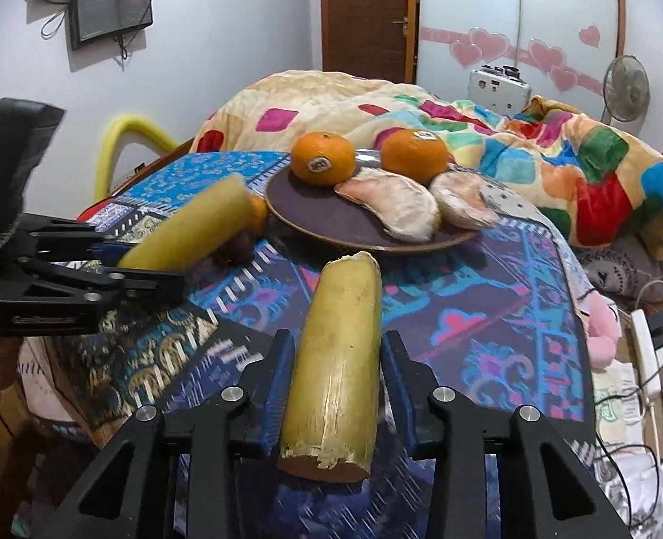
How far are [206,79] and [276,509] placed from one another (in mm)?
1851

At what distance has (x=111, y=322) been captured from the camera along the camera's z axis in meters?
0.156

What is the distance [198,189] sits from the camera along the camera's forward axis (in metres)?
0.303

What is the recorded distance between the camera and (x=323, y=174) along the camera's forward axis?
24.8 centimetres

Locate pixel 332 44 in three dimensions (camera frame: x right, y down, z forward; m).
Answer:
(0.004, -2.111, 2.132)

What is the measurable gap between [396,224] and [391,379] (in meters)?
0.129

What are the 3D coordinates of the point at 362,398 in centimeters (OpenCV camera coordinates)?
(1.1, 4.4, 9.3)

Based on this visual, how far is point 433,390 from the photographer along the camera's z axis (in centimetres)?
7.5

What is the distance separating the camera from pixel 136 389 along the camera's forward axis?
0.122 meters

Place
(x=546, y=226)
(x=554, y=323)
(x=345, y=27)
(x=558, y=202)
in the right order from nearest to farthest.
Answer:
(x=554, y=323) < (x=546, y=226) < (x=558, y=202) < (x=345, y=27)

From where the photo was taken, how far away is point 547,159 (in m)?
0.465

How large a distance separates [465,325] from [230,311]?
0.463ft

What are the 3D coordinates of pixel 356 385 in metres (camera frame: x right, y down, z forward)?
(0.009, 0.041, 0.097)

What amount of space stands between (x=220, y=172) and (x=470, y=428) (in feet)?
1.193

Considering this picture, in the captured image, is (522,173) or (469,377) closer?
(469,377)

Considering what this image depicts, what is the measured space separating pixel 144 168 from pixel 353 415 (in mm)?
777

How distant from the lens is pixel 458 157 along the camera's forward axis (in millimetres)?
465

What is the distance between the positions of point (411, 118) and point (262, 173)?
38.1cm

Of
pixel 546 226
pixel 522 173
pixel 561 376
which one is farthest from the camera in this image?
pixel 522 173

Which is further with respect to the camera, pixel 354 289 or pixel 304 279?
pixel 304 279

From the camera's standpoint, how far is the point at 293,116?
23.07 inches

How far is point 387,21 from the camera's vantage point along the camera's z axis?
1.803 m
